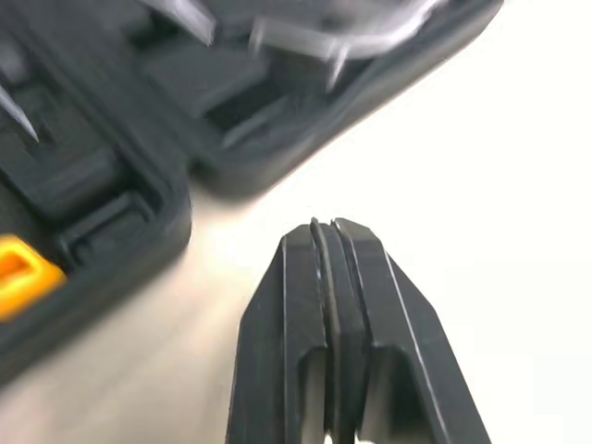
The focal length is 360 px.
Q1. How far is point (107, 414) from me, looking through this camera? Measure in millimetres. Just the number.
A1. 108

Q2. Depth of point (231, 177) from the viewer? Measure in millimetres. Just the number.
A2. 138

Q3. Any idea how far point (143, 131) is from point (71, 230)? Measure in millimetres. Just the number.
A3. 44

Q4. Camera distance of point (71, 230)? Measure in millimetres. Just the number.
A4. 124

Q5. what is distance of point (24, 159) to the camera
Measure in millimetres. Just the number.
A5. 129

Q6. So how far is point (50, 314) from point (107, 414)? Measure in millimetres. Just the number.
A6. 35

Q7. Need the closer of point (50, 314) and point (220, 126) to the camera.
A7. point (50, 314)

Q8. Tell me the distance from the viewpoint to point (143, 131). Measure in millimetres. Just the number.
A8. 137

